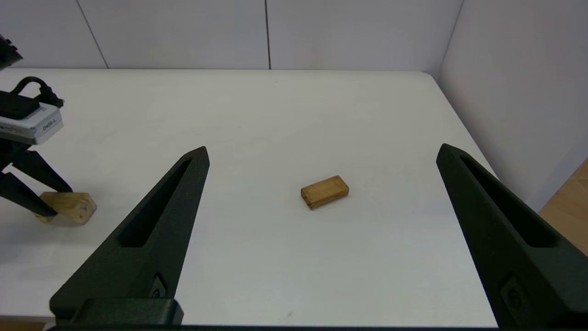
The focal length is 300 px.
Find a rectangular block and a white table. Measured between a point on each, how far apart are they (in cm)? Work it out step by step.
Rectangular block: at (325, 192), depth ≈ 40.0 cm
White table: at (275, 115), depth ≈ 58.3 cm
Gap across the image ≈ 15.7 cm
Depth gap = 58.3 - 40.0 = 18.3 cm
Straight-line distance = √(gap across the image² + depth gap²) = √(15.7² + 18.3²) = 24.1 cm
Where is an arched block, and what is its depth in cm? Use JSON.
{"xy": [69, 207], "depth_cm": 36.3}
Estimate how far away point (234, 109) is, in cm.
60.2
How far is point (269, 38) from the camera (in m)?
0.665
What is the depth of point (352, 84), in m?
0.682
